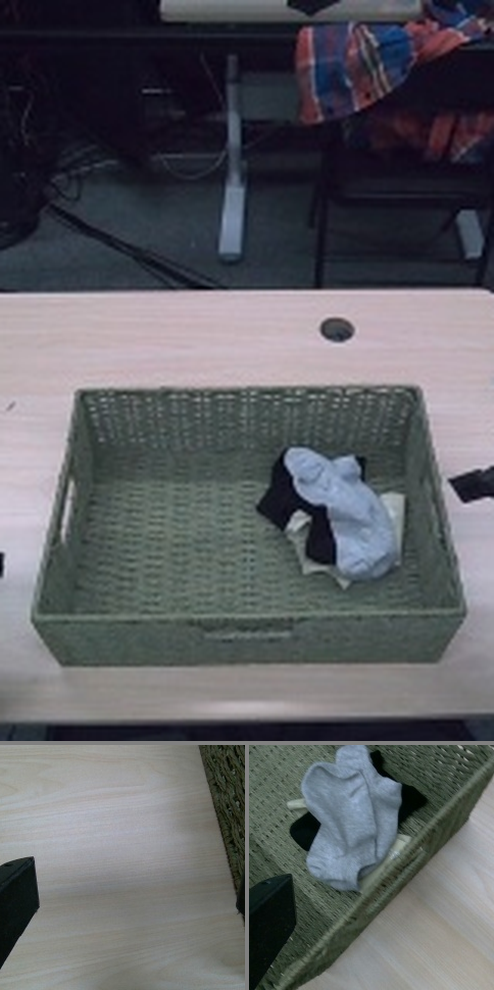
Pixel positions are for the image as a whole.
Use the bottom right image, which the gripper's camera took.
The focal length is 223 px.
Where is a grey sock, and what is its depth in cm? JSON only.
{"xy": [349, 814], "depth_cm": 24.1}
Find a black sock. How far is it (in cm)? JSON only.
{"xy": [305, 830], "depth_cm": 23.9}
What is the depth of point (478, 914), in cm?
25.1
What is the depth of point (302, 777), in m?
0.32
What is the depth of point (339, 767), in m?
0.24
